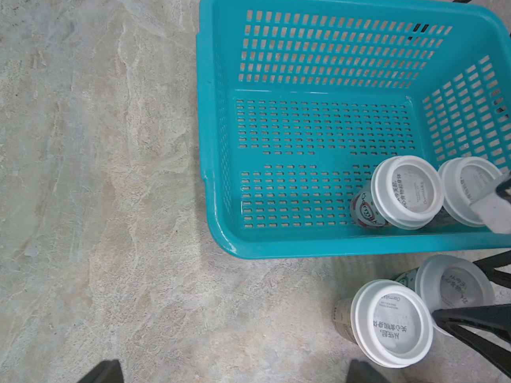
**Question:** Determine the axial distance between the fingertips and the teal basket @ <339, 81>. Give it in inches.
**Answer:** About 13.1 in

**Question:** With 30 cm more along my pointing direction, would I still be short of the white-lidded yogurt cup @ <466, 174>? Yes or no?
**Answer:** No

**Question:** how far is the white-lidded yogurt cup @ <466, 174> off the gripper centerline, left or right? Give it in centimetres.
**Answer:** Right by 23.9 cm

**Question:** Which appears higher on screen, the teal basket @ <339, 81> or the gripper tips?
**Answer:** The teal basket @ <339, 81>

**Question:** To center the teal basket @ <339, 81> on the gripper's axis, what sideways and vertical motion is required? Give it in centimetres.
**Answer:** Right by 13.8 cm, then up by 8.2 cm

